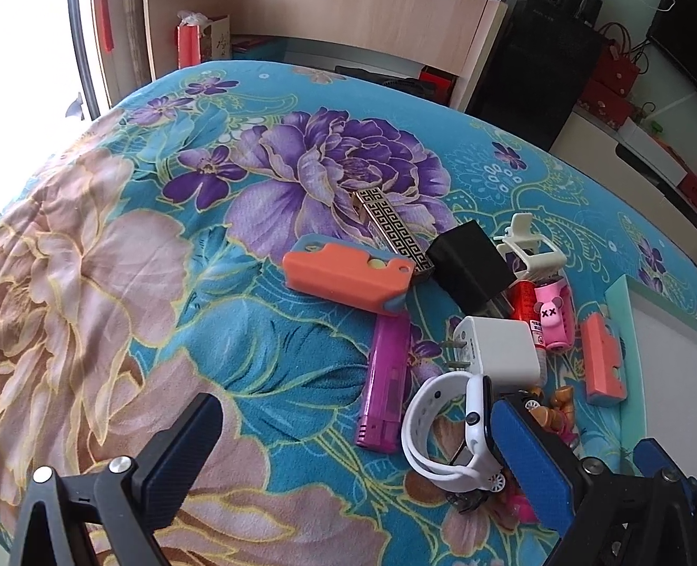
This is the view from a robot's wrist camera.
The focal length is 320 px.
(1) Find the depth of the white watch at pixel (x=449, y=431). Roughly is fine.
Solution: I'd say 15 cm.
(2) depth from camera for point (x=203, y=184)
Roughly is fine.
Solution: I'd estimate 22 cm.
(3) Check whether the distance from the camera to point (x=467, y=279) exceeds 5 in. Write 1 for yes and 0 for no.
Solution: 1
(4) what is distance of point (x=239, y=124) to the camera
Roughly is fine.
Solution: 28 cm from the camera.
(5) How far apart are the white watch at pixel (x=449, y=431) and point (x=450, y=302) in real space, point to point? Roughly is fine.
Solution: ~8 cm
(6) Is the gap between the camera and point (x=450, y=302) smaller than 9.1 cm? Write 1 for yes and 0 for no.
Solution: 0
